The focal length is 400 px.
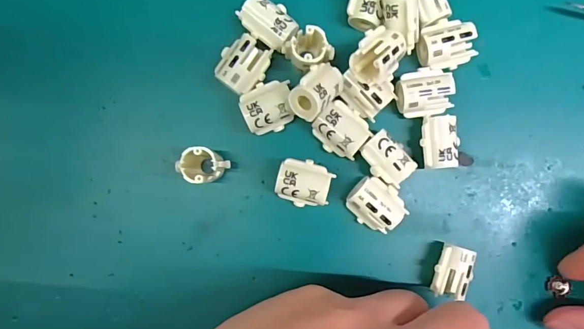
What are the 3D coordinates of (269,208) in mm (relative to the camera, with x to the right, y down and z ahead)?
(-10, 19, 174)

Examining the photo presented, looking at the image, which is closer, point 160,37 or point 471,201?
point 471,201

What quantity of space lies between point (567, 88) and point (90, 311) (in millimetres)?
235

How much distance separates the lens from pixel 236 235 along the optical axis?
6.83 inches

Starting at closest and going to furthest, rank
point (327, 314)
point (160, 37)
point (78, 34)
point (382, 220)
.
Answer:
point (327, 314), point (382, 220), point (78, 34), point (160, 37)

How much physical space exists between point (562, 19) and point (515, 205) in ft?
0.281

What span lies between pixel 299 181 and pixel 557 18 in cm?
13.8

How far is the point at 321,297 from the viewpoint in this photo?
13.3 cm

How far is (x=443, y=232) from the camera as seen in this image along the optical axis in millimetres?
177

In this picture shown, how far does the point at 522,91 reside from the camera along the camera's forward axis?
0.177 metres

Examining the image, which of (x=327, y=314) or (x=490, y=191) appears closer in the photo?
(x=327, y=314)

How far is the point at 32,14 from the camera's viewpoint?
0.919ft

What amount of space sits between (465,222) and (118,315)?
0.159 metres

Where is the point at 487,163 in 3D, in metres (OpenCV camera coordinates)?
(0.088, 0.000, 0.177)

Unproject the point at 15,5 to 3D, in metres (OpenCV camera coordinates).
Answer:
(-0.181, -0.103, 0.273)

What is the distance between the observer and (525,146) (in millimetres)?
177

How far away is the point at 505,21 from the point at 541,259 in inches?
4.27

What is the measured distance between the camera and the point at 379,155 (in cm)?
16.2

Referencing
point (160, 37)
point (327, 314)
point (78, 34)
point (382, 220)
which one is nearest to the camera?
point (327, 314)

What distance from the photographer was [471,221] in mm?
176

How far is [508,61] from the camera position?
0.177 m

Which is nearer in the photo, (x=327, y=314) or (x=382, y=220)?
(x=327, y=314)
